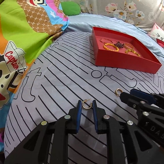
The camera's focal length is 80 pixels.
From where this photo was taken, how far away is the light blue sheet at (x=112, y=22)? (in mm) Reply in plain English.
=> The camera is 572 mm from the light blue sheet at (x=112, y=22).
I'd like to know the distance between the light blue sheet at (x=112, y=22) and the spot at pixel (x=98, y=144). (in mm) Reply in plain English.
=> I get 892 mm.
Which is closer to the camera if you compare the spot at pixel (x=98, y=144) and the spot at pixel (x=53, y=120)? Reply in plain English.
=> The spot at pixel (x=98, y=144), I think.
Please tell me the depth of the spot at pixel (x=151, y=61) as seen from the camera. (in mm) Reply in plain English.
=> Approximately 154 mm.
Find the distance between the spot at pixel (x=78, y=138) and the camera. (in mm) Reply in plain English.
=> Somewhere near 97 mm.
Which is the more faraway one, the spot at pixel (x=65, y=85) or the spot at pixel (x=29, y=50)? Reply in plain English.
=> My answer is the spot at pixel (x=29, y=50).
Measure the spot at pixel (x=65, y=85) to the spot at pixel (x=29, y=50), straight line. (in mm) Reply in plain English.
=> That's roughly 203 mm.
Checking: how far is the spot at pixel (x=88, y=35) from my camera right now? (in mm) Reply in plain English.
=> Depth: 340 mm.
